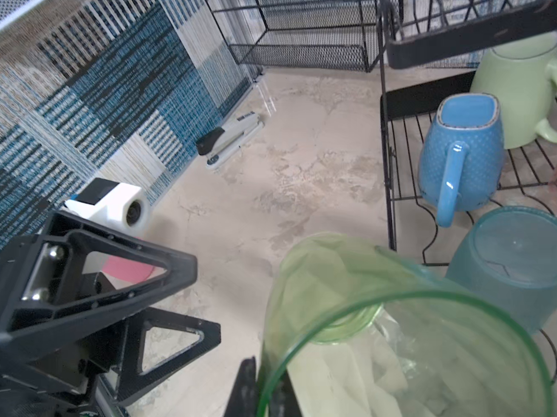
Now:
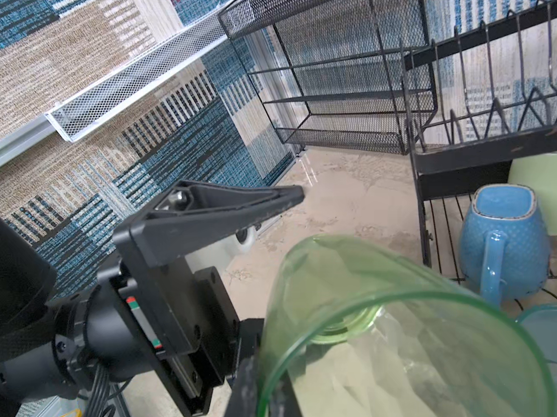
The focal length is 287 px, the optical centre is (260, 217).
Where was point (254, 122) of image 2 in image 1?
[204, 39]
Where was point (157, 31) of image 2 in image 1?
out of view
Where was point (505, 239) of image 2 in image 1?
[466, 150]
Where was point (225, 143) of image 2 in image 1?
[172, 63]
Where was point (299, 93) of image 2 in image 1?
[254, 2]
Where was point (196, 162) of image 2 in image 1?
[139, 86]
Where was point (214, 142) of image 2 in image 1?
[158, 62]
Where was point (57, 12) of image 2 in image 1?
out of view
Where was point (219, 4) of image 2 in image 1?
out of view
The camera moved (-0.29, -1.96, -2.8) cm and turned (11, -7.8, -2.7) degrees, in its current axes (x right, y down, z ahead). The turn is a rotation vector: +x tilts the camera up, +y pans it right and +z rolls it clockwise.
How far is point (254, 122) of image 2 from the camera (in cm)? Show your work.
In image 1: (204, 39)
Lens distortion: small, but non-square pixels can throw off triangulation
Estimated depth ≈ 79.4 cm
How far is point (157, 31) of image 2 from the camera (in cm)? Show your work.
In image 1: out of view, so can't triangulate
Estimated depth ≈ 60.1 cm
